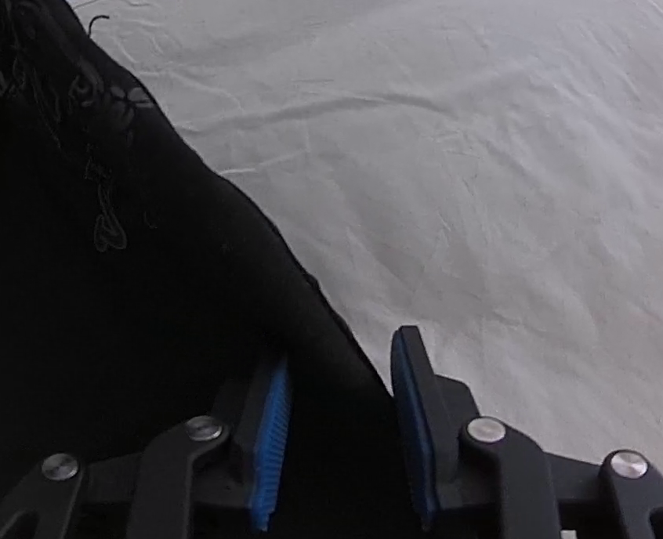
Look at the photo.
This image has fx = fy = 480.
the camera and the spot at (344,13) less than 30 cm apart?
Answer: Yes
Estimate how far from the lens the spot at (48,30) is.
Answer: About 11.6 cm
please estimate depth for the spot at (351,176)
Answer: About 20.9 cm
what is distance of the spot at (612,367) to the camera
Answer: About 19.2 cm
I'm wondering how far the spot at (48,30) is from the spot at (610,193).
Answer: About 26.0 cm
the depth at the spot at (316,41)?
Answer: About 23.4 cm
